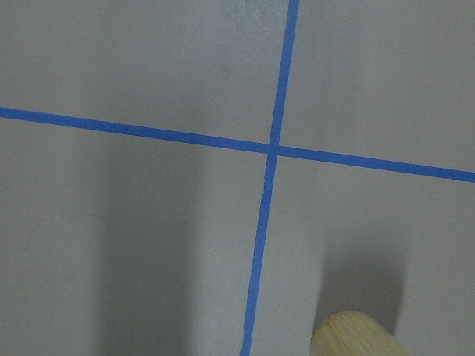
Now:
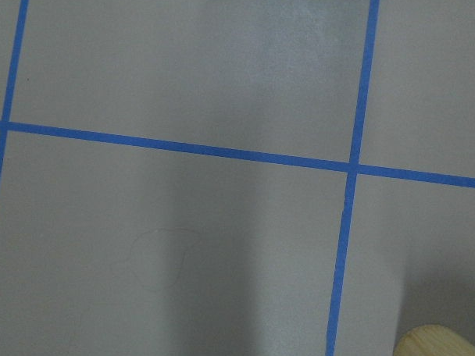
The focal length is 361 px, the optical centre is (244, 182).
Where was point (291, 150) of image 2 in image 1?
[209, 129]
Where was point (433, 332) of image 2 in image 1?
[350, 318]
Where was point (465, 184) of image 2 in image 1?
[385, 167]
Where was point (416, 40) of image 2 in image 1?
[339, 16]
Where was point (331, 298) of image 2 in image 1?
[249, 286]
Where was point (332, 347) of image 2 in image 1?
[249, 336]
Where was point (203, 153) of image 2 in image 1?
[111, 131]
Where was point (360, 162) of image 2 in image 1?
[280, 144]
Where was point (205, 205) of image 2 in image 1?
[113, 189]
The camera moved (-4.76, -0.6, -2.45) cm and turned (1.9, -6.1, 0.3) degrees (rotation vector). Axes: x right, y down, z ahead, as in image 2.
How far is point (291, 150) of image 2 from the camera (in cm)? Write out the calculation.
Match in image 1: (209, 129)
Lens distortion: small
Corrected for the turn = (209, 129) rotated by (-1.9, 6.1, -0.3) degrees = (247, 141)
Disparity in x = 247 - 291 = -44 px
Pixels from centre = 247 - 244 = 3 px
Depth = (focal length * move right - pixels from centre * move ahead) / disparity = (361 * (-4.76) - 3 * (-2.45)) / (-44) = (-1718.36 - (-7.35)) / (-44) = -1711.01 / (-44) = 38.9 cm
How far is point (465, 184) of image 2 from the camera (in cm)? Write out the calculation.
Match in image 1: (385, 167)
Lens distortion: small
Corrected for the turn = (385, 167) rotated by (-1.9, 6.1, -0.3) degrees = (431, 178)
Disparity in x = 431 - 465 = -34 px
Pixels from centre = 431 - 244 = 187 px
Depth = (focal length * move right - pixels from centre * move ahead) / disparity = (361 * (-4.76) - 187 * (-2.45)) / (-34) = (-1718.36 - (-458.15)) / (-34) = -1260.21 / (-34) = 37.1 cm
